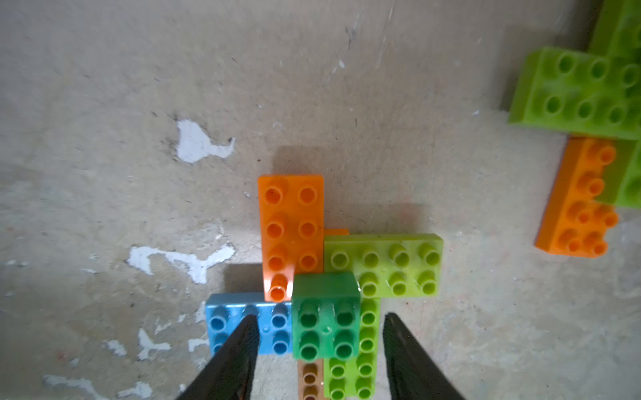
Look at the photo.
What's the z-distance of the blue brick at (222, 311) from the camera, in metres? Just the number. 0.120
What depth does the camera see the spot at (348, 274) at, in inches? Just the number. 4.6
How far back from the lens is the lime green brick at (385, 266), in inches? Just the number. 4.8
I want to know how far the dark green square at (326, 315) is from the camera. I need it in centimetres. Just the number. 10.4
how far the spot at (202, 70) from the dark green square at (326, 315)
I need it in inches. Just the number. 5.0
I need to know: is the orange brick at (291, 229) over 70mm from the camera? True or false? True.
